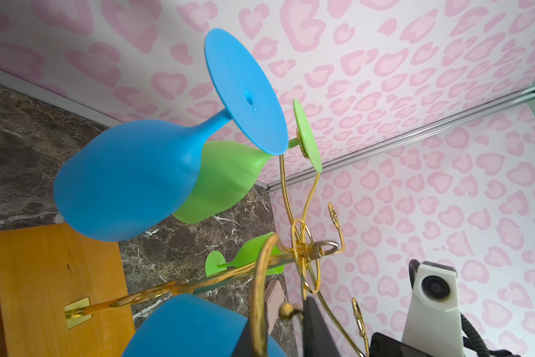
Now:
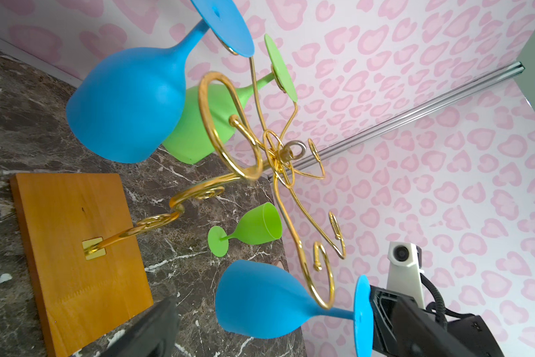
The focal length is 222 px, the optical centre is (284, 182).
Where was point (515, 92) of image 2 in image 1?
[527, 117]
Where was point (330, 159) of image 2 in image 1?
[333, 172]
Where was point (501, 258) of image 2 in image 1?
[503, 288]
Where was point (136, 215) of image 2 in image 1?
[128, 254]
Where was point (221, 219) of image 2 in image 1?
[220, 242]
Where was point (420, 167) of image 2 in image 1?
[426, 188]
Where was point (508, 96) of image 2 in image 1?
[520, 121]
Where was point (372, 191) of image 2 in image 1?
[374, 209]
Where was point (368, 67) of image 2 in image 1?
[382, 88]
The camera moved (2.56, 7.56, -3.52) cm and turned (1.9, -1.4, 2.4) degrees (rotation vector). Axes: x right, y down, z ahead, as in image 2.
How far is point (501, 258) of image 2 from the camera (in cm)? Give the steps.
Match in image 1: (503, 288)
Lens distortion: small, but non-square pixels can throw off triangulation
Estimated depth ≈ 67.4 cm
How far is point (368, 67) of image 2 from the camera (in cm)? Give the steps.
Match in image 1: (382, 88)
Lens distortion: small, but non-square pixels can throw off triangulation
Estimated depth ≈ 58.6 cm
